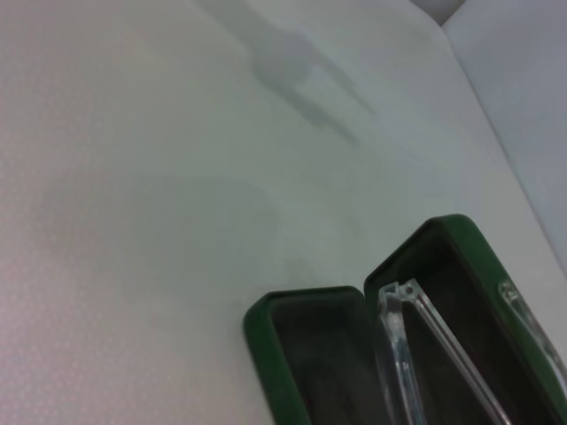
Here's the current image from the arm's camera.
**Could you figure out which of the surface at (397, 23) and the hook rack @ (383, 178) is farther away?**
Not in frame.

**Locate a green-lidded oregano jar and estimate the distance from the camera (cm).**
Not visible.

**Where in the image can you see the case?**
(263, 348)

